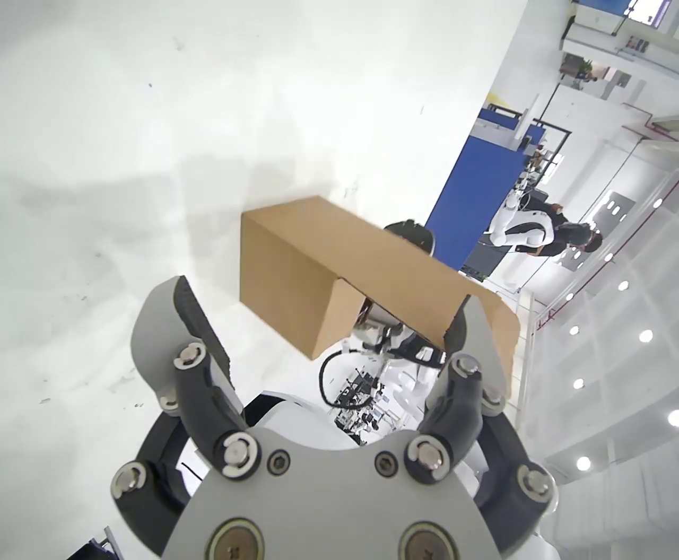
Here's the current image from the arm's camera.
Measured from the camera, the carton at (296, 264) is 15.4 cm away.
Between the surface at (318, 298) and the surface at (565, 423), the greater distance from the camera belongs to the surface at (565, 423).
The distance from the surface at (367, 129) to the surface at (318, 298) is 16.9 cm.
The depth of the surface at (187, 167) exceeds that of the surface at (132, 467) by 5.5 cm.
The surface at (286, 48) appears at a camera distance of 12.6 cm.
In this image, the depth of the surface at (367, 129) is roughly 22.4 cm.
